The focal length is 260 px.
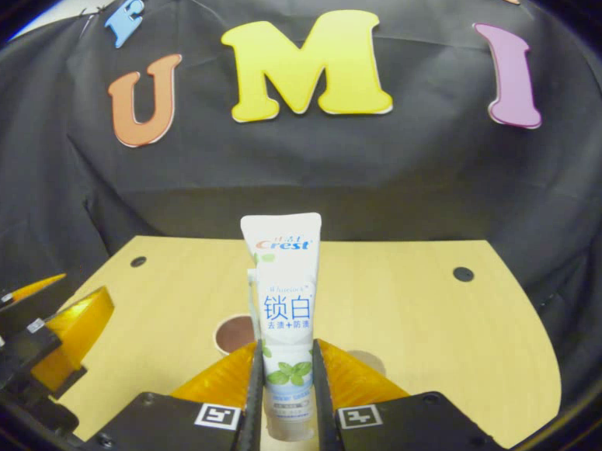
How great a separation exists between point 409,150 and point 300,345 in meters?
0.483

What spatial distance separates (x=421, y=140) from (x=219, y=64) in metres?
0.498

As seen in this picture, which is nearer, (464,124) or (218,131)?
(464,124)

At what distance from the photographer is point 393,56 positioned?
1.203 feet

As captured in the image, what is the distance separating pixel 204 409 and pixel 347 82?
1.835 feet

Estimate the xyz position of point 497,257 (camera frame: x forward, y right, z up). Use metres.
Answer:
(0.474, 0.493, -0.085)

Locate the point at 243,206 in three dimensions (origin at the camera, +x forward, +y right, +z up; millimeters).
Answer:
(610, -143, 56)

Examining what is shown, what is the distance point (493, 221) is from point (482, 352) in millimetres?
385

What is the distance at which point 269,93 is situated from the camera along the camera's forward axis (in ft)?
1.542

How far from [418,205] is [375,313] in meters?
0.299

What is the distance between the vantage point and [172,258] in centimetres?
60.7

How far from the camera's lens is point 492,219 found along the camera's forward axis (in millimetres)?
491

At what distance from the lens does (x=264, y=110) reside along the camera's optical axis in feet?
1.612

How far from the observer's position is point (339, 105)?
45.5 centimetres

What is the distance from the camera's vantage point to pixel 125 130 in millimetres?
569

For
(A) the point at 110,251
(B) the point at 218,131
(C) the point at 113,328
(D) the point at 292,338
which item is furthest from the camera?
(A) the point at 110,251

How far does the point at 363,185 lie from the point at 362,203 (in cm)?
5.2

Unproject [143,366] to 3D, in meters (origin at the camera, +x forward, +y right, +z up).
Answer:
(0.302, -0.274, -0.277)

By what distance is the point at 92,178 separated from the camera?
639 mm

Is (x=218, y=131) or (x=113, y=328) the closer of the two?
(x=113, y=328)

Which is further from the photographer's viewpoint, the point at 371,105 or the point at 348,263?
the point at 348,263

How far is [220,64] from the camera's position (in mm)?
450

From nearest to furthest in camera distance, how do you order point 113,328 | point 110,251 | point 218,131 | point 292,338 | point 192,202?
point 292,338 → point 113,328 → point 218,131 → point 192,202 → point 110,251
